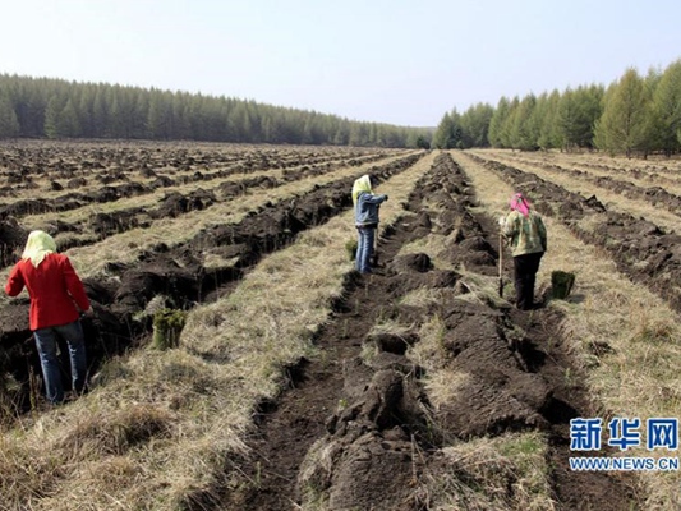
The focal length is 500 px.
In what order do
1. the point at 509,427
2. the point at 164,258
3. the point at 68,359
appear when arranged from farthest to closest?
the point at 164,258, the point at 68,359, the point at 509,427

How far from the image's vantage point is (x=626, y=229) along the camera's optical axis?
1391 centimetres

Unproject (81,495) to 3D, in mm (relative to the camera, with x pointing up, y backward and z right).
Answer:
(-1828, -3764, -1980)

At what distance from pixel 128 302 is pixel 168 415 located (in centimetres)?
350

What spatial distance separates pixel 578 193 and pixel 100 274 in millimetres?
20539

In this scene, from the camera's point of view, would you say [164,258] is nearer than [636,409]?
No

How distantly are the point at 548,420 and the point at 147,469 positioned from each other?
12.5 feet

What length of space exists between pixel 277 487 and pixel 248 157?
51990 millimetres

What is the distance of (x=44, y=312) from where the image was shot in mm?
5111

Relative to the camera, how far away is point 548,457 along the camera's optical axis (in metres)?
4.51

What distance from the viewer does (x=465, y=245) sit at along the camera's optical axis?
11.5 metres

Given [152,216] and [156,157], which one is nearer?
[152,216]

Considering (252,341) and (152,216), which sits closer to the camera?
(252,341)

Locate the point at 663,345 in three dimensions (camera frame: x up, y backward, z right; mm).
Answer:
(-1158, -6587, 4154)

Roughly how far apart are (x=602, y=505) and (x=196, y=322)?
550 centimetres

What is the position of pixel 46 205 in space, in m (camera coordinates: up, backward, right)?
(1.74, -16.96, -10.13)

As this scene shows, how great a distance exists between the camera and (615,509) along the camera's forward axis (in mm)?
3985

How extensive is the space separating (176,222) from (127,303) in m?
7.80

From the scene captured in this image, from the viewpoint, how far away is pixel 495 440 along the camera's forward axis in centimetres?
459

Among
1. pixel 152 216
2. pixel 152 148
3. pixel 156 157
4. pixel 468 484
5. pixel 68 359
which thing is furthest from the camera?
pixel 152 148

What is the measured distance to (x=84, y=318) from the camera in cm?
645

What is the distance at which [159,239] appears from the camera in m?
12.9

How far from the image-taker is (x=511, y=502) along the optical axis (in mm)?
3888
